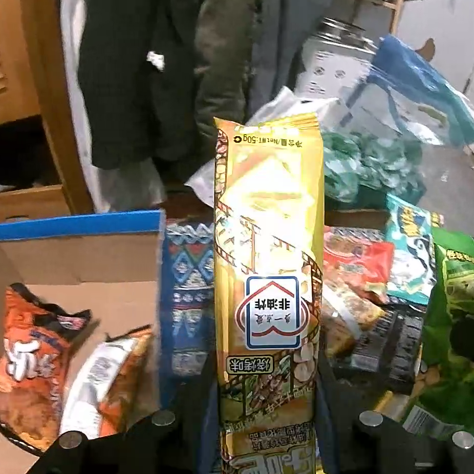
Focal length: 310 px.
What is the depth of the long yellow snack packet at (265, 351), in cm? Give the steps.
Actual size ≈ 3.3 cm
Endpoints: (216, 352), (317, 351)
Size in pixels = √((317 - 216)² + (352 - 351)²) = 101 px
Distance = focal length × actual size / size in pixels = 310 × 3.3 / 101 = 10.1 cm
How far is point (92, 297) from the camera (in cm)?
33.7
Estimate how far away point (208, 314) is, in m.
0.342
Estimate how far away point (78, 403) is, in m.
0.215
